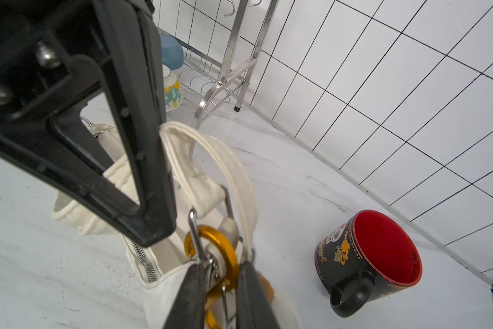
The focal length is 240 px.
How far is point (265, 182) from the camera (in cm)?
51.1
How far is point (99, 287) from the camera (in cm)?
32.6
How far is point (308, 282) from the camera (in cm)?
39.9
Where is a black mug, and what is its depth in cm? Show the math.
Position in the image: (368, 264)
Endpoints: (321, 279), (409, 237)
Size in pixels = √((409 - 321)² + (279 - 237)²) = 98 px
True size ≈ 14.6 cm
Depth = focal length · true size / size in pixels = 240 · 14.6 / 98 = 35.8 cm
